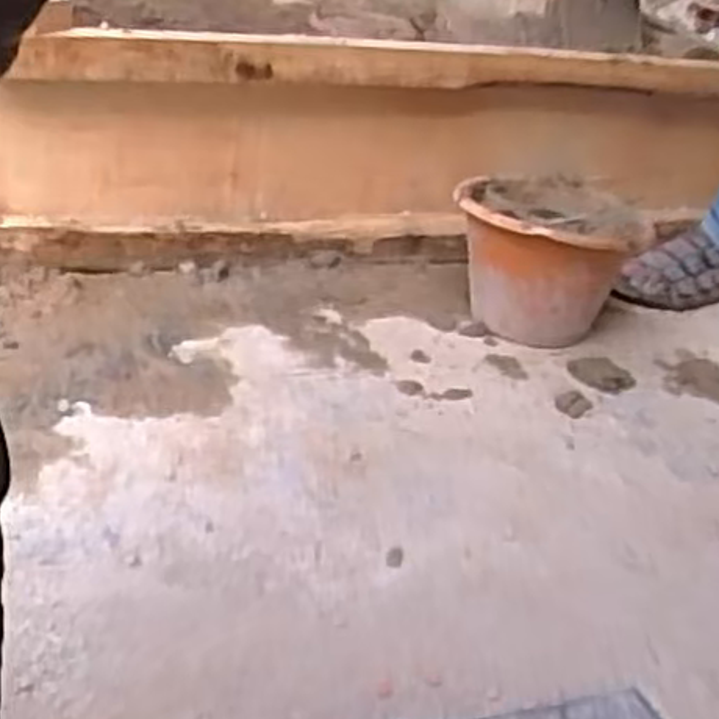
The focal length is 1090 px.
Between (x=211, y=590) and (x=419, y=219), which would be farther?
(x=419, y=219)

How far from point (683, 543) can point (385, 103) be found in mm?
734

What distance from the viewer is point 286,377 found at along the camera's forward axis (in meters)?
1.238

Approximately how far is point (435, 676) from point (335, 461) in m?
0.303

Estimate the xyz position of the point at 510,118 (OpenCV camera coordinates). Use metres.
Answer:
(0.215, -0.344, 1.547)

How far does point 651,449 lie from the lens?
119.8 cm

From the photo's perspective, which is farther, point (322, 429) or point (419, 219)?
point (419, 219)

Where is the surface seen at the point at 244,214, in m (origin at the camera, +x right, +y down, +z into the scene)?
(-0.156, -0.196, 1.471)

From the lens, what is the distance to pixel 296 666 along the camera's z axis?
856mm

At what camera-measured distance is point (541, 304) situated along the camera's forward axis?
1335 millimetres

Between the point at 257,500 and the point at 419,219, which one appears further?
the point at 419,219

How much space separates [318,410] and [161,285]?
332mm

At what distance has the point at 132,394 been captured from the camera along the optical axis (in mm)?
1175

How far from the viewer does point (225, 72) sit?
53.31 inches

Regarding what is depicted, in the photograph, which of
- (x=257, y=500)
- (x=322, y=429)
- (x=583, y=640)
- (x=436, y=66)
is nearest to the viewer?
(x=583, y=640)

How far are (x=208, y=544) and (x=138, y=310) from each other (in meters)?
0.451

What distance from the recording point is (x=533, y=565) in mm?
986

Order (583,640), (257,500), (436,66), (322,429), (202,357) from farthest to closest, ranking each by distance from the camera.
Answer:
1. (436,66)
2. (202,357)
3. (322,429)
4. (257,500)
5. (583,640)

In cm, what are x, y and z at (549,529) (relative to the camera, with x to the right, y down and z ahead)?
(18.1, 16.2, 103.7)

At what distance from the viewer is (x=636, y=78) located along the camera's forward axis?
157.9cm

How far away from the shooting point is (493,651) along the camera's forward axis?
894mm

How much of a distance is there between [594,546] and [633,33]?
41.95 inches

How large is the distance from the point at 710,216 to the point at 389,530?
2.646ft
